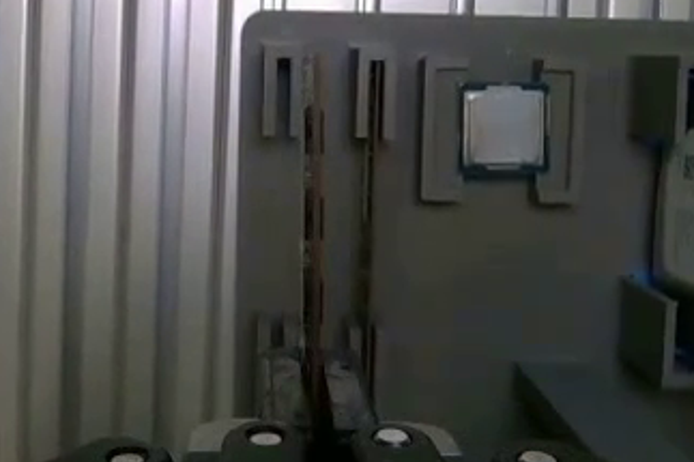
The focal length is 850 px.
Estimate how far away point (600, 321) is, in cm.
34.9
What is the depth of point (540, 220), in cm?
34.7
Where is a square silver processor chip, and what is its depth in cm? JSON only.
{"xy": [501, 114], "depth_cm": 33.4}
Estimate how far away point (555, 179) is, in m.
0.339
